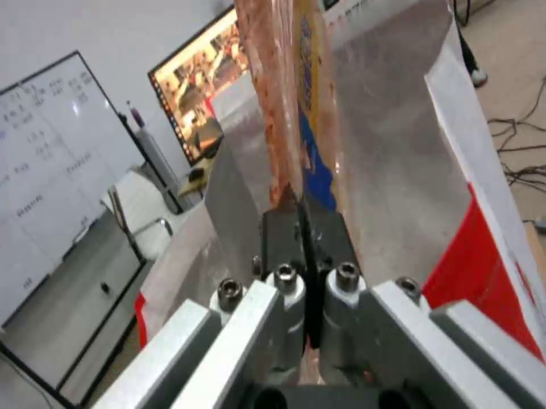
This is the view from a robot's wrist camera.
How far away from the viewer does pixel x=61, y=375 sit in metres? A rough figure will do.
2.2
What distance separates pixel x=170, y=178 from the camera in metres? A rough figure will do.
3.2
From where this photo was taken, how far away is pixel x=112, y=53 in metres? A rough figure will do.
2.9
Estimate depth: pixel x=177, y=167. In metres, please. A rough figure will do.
3.2
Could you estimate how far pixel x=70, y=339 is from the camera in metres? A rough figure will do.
2.3
